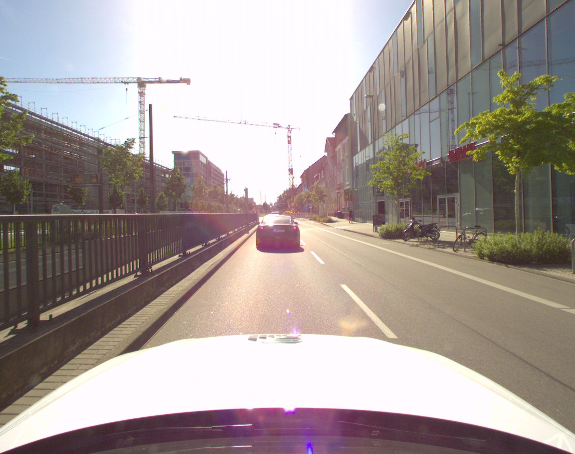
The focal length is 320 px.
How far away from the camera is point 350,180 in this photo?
47095mm

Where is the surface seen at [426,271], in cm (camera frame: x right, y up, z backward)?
(356, -113, -870)

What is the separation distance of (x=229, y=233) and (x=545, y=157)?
12.0 meters

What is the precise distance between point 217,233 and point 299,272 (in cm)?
475

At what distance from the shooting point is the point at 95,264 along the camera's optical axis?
387 centimetres

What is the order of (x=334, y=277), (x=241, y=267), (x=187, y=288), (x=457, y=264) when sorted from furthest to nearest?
(x=457, y=264), (x=241, y=267), (x=334, y=277), (x=187, y=288)

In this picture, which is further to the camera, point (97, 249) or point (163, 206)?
point (163, 206)

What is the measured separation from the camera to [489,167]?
17455 mm

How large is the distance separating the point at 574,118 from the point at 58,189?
79.5 meters

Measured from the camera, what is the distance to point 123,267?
4599mm

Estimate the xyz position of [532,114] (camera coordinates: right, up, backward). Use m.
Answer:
(6.90, 3.17, -9.45)

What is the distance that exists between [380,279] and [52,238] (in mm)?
6499

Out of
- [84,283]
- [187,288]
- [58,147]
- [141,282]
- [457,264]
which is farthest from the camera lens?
[58,147]

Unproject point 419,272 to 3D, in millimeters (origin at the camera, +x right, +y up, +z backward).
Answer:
(3328, -1136, -8568)

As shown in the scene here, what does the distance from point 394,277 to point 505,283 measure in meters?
2.24

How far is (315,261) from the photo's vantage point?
10.2 meters

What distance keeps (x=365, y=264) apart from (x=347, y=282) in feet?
9.13

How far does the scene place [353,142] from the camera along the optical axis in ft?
152

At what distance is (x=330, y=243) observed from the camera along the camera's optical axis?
54.8 ft

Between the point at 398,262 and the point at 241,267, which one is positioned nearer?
the point at 241,267

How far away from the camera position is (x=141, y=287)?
4.75 m

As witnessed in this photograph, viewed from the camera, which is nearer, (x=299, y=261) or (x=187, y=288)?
(x=187, y=288)

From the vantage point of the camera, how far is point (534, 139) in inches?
361
